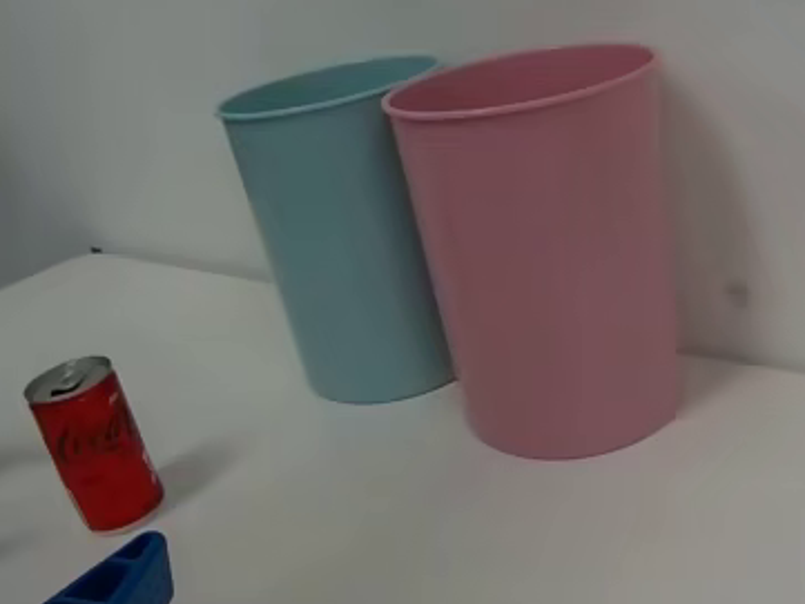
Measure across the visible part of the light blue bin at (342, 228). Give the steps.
Actual size ≈ 26.6 cm
Opposite edges: (323, 70), (383, 401)
Size in pixels = √((383 − 323)² + (401 − 70)²) = 336 px
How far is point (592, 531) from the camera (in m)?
0.479
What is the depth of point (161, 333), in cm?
84.1
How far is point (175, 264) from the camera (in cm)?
100.9
